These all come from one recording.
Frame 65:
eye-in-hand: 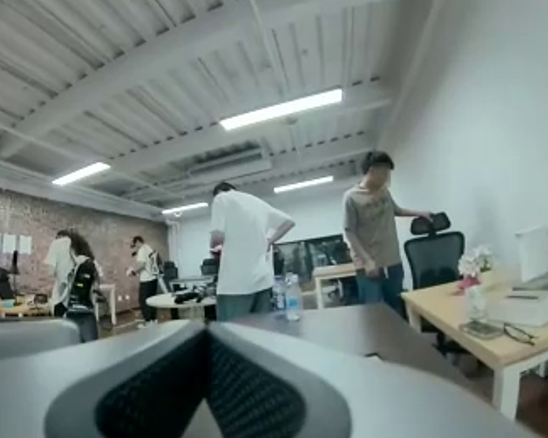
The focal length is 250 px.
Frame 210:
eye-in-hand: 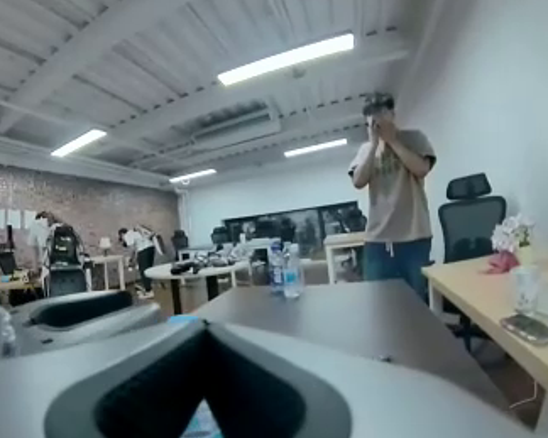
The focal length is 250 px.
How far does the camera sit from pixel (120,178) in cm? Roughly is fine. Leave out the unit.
447
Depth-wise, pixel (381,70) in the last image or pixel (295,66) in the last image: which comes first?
pixel (295,66) in the last image
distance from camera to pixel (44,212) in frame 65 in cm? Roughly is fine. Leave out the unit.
337
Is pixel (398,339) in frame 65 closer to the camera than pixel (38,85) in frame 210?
Yes
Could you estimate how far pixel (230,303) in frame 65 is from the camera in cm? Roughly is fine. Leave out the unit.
163
